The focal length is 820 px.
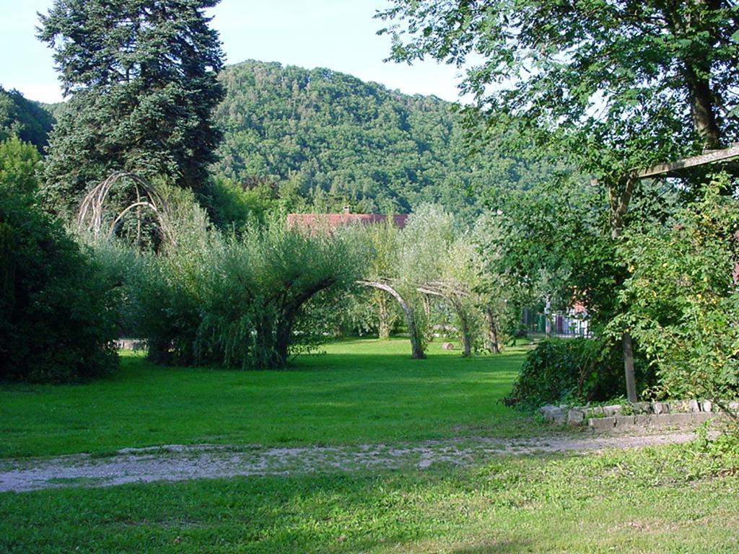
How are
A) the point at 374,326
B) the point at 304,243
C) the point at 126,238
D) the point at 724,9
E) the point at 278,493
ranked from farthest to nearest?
the point at 374,326
the point at 126,238
the point at 304,243
the point at 724,9
the point at 278,493

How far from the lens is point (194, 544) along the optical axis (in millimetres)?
5922

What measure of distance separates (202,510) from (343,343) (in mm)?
41873

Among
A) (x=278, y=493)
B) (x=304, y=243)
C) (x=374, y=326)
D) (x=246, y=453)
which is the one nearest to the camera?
(x=278, y=493)

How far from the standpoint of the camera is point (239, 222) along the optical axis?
167 feet

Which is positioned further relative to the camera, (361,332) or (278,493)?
(361,332)

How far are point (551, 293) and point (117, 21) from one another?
3340 cm

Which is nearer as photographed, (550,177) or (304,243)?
(550,177)

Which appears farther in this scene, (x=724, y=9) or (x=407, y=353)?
(x=407, y=353)

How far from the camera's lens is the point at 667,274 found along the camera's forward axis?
9273mm

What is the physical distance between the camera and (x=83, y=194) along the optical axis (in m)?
39.4

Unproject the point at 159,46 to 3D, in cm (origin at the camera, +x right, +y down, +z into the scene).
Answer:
(-1005, -1102, 3941)

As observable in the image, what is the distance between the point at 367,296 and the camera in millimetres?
46688

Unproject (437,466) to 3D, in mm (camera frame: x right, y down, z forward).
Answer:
(756, 2100, 9141)

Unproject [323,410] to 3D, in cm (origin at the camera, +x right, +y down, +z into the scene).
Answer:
(-90, 262, 1614)

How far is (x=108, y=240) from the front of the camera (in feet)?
104

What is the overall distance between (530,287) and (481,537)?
849 cm

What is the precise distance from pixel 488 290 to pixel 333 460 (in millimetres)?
6193

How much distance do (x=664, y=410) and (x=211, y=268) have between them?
1858cm

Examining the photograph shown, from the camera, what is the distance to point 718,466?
8.44 metres

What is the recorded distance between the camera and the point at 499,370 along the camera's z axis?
27.4 metres

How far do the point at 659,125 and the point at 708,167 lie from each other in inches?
40.8

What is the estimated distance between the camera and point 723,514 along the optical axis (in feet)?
21.9
